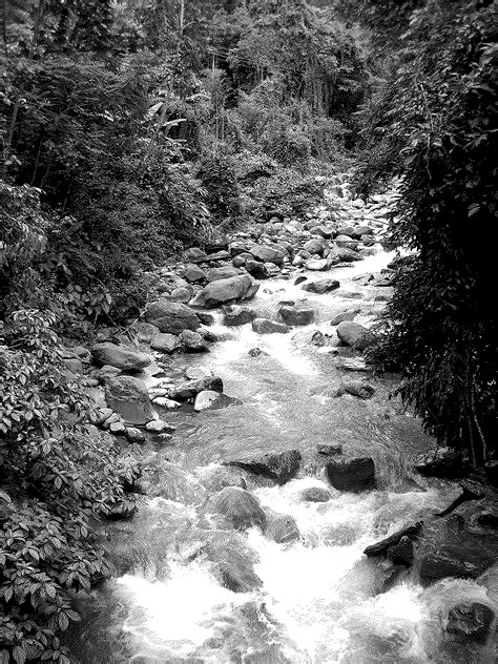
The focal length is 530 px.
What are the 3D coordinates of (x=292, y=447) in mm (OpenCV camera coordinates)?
(576, 1520, 6938)

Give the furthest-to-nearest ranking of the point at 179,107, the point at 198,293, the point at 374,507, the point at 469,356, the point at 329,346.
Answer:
the point at 179,107, the point at 198,293, the point at 329,346, the point at 374,507, the point at 469,356

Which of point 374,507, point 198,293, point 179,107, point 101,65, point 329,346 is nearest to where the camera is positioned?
point 374,507

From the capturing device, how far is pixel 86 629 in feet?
14.6

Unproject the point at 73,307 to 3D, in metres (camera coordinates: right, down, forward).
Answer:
(-3.02, -0.42, 9.01)

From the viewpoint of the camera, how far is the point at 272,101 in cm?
2519

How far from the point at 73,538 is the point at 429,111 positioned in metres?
4.28

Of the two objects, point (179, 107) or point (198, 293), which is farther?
point (179, 107)

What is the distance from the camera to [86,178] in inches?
379

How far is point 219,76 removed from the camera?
901 inches

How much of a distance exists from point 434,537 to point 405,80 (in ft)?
14.6

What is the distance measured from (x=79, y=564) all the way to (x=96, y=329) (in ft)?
19.4

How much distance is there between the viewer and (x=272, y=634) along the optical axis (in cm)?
448

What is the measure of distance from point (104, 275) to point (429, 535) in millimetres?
7060

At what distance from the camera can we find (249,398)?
8.37 m

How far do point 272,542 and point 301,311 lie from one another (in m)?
6.35

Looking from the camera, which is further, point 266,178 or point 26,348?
point 266,178

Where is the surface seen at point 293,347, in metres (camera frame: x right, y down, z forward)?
(0.87, 0.30, 10.19)

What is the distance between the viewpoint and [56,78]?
7.59 meters

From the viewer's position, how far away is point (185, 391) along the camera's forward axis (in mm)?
8156

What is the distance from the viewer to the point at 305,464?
6543 mm

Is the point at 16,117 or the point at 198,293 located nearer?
the point at 16,117

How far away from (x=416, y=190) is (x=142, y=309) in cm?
711
